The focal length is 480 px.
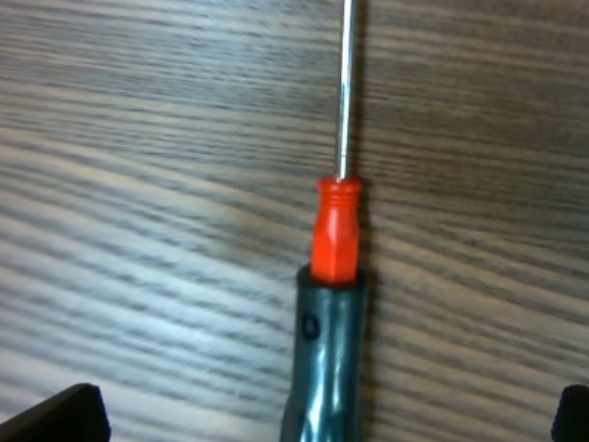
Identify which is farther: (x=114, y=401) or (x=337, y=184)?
(x=114, y=401)

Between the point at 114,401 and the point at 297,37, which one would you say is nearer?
the point at 297,37

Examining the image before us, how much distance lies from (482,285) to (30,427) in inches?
3.97

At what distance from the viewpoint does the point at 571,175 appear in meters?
0.109

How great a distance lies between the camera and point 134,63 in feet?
0.392

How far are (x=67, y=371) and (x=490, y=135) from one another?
13.9 cm

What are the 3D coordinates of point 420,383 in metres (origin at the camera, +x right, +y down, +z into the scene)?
(0.036, 0.046, 0.132)

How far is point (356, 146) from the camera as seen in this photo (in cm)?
11.6

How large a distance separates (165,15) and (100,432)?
3.58 inches

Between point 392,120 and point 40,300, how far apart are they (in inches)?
4.42

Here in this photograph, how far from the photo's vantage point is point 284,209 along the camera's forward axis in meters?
0.124

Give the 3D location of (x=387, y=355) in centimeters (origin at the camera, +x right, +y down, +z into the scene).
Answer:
(2.6, 3.7, 13.1)

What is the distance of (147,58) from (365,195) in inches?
2.42

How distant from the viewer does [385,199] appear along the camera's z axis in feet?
0.388

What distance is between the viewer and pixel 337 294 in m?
0.110

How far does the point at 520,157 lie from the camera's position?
0.359 ft

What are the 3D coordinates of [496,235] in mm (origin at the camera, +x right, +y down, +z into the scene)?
(50, 3, 116)

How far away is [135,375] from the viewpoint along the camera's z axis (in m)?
0.148

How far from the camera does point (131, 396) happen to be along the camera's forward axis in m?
0.151

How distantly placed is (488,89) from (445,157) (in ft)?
0.058

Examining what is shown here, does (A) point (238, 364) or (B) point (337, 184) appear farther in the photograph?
(A) point (238, 364)
